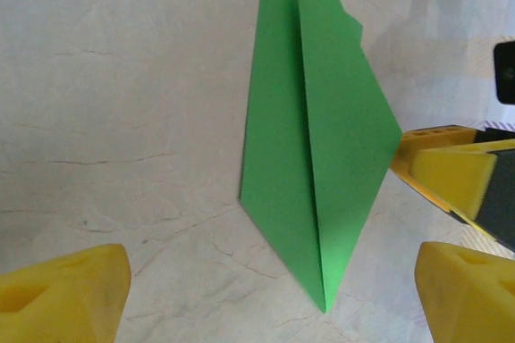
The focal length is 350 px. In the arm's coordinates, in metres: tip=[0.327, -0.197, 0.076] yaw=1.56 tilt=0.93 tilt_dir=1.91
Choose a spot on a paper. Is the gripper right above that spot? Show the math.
Paper: pixel (324, 132)
Where the gripper would land: (147, 209)
Error right in the picture ≈ 0.102 m
Error up in the picture ≈ 0.015 m
Picture right, in the arm's axes = (cos(yaw), sin(yaw)) = (cos(1.56), sin(1.56)) = (0.011, 1.000)
Picture up, in the arm's axes = (-sin(yaw), cos(yaw)) = (-1.000, 0.011)
Move = error right × picture right + error up × picture up = 0.102 × (0.011, 1.000) + 0.015 × (-1.000, 0.011) = (-0.014, 0.102) m
New position = tip + move = (0.327, -0.197) + (-0.014, 0.102) = (0.313, -0.095) m
Distance to move = √((-0.014)² + 0.102²) = 0.103 m
Lined up (within 0.02 m)? 0.103 ≥ 0.02, so no
